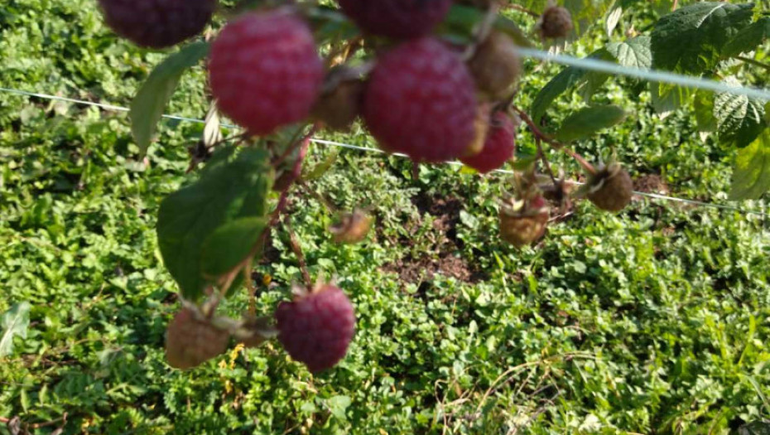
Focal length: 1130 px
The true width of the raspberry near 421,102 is 2 centimetres.
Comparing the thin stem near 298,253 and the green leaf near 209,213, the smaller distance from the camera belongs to the green leaf.
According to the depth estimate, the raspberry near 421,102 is 18 centimetres from the camera.
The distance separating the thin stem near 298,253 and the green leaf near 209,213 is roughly 5 centimetres.
